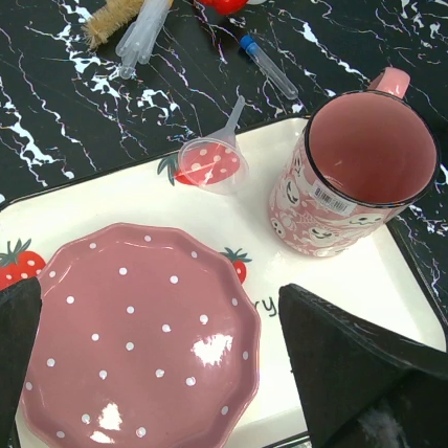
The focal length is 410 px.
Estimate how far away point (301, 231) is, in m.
0.32
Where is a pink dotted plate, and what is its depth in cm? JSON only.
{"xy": [146, 350], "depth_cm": 32.7}
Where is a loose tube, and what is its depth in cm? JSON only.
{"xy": [269, 66], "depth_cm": 42.5}
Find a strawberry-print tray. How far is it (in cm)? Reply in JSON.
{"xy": [375, 287], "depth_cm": 34.6}
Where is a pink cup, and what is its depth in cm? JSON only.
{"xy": [359, 176], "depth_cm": 32.2}
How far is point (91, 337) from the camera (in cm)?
33.1
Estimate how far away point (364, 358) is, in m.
0.09
